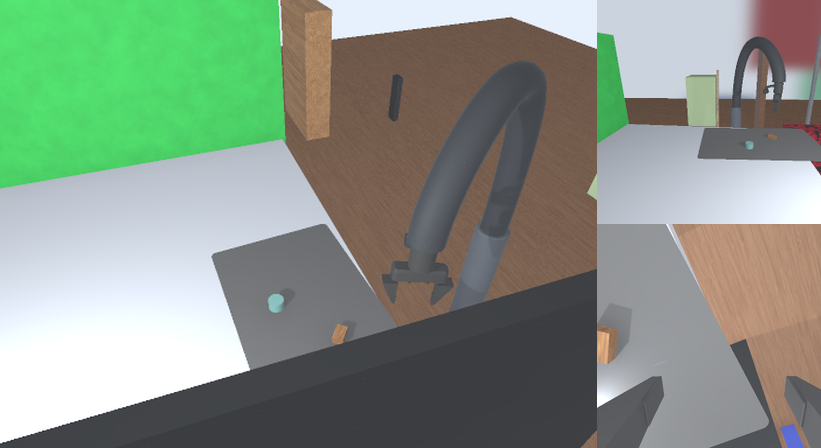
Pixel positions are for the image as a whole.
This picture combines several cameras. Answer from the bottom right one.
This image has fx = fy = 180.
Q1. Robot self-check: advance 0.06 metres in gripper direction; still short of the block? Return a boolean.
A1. true

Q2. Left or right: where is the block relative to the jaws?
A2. left

